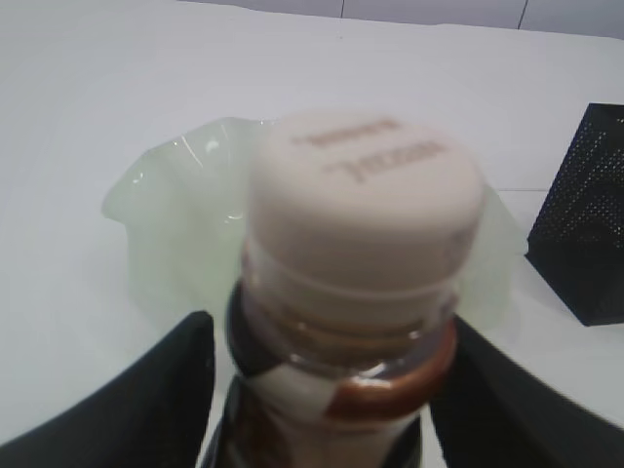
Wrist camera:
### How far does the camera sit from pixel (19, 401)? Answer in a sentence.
Pixel (19, 401) is at a depth of 201 millimetres.

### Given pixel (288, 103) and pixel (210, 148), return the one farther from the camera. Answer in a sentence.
Of pixel (288, 103) and pixel (210, 148), the one sitting further away is pixel (288, 103).

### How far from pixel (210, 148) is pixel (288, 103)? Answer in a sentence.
The segment joining pixel (288, 103) and pixel (210, 148) has a length of 199 millimetres.

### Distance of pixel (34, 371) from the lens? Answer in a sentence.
Pixel (34, 371) lies at roughly 213 millimetres from the camera.

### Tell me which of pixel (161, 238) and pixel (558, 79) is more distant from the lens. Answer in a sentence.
Depth comparison of pixel (161, 238) and pixel (558, 79): the farther is pixel (558, 79).

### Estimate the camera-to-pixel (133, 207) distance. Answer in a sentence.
The z-distance from the camera to pixel (133, 207) is 252 millimetres.

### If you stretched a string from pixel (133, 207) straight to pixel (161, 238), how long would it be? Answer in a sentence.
A string stretched from pixel (133, 207) to pixel (161, 238) would measure 22 millimetres.

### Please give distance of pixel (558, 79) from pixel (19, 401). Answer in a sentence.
Measured in 3D, the distance from pixel (558, 79) to pixel (19, 401) is 720 millimetres.

